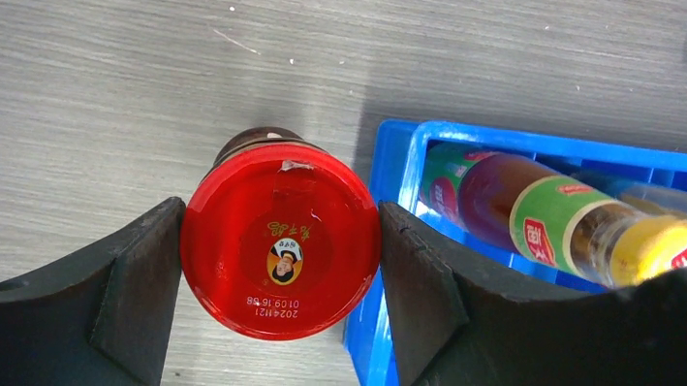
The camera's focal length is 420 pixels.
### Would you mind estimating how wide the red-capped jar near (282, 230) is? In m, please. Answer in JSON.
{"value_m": 0.063}

